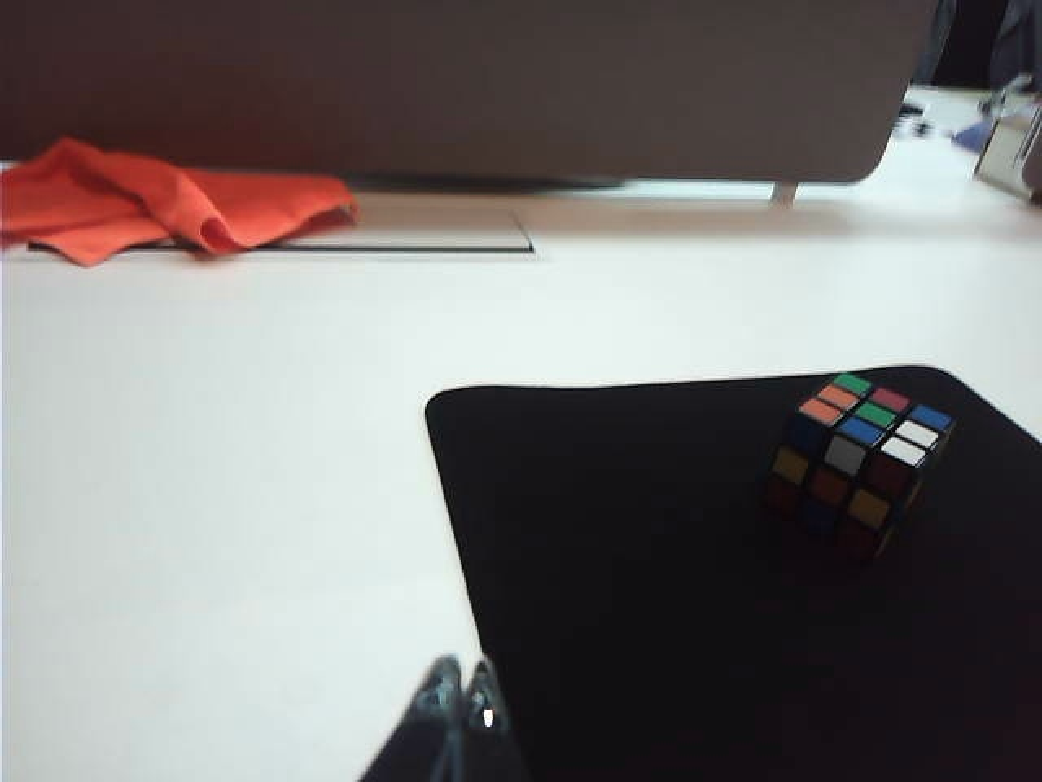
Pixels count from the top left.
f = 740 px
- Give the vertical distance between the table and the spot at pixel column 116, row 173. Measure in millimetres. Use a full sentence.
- The spot at pixel column 116, row 173 is 35 mm above the table.
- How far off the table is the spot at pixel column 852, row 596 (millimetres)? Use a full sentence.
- The spot at pixel column 852, row 596 is 0 mm above the table.
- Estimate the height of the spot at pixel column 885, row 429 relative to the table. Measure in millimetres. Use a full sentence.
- The spot at pixel column 885, row 429 is 62 mm above the table.
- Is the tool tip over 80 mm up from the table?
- Yes.
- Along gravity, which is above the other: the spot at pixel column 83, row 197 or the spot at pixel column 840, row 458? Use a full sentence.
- The one that's higher is the spot at pixel column 840, row 458.
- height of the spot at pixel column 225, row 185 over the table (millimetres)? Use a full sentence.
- Measured up from the table, the spot at pixel column 225, row 185 is at 19 mm.
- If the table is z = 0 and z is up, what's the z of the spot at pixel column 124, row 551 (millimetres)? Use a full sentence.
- Relative to the table, the height of the spot at pixel column 124, row 551 is 0 mm.
